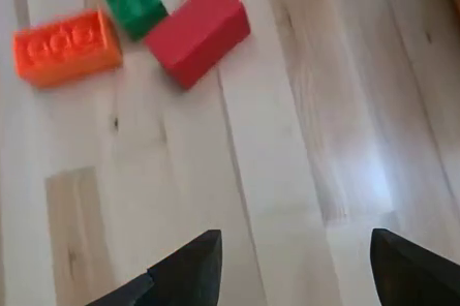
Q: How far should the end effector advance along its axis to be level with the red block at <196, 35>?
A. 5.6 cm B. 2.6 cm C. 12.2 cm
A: C
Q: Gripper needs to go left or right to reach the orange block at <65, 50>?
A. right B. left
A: B
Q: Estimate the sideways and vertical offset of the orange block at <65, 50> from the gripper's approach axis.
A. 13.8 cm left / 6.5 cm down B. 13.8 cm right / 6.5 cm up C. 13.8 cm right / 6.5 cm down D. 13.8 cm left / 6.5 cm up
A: D
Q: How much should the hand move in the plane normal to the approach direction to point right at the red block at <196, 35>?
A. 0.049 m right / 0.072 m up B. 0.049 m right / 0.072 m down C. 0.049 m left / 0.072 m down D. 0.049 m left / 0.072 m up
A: D
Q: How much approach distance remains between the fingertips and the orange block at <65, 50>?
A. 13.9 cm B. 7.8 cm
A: A
